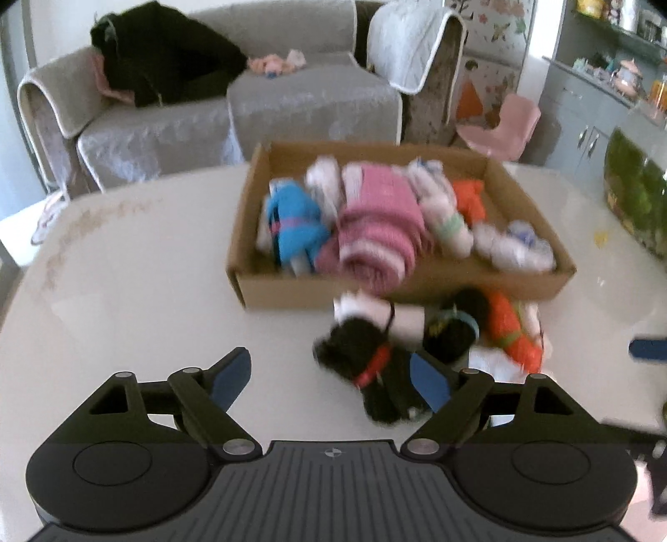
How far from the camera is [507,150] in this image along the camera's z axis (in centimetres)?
107.3

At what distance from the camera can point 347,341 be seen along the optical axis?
0.197 metres

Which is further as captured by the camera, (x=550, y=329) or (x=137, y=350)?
(x=550, y=329)

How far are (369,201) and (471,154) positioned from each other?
25.7 cm

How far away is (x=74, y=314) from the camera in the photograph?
0.793ft

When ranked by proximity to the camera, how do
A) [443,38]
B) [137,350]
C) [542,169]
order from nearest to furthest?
[137,350] → [542,169] → [443,38]

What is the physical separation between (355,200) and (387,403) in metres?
0.149

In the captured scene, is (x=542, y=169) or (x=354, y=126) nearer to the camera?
(x=542, y=169)

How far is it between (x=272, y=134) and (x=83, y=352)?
0.898 m

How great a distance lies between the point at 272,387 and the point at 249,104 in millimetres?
934

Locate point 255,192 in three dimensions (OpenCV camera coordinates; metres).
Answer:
(-0.081, -0.096, 0.308)

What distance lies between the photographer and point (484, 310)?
22.9 centimetres

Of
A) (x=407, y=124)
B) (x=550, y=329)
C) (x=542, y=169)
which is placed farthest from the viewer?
(x=407, y=124)

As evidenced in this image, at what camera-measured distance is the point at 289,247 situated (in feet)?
0.795

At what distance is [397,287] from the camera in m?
0.243

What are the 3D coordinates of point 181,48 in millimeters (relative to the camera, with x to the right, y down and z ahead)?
(-603, -943, 863)

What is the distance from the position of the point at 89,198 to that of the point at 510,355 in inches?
22.90

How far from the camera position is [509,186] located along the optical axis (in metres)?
0.345

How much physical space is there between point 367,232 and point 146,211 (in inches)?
11.79

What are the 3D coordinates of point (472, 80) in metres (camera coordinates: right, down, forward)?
(0.615, -0.908, 1.061)

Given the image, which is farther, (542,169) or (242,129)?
(242,129)

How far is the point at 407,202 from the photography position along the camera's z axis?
0.782ft

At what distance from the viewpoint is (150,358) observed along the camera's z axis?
224 mm
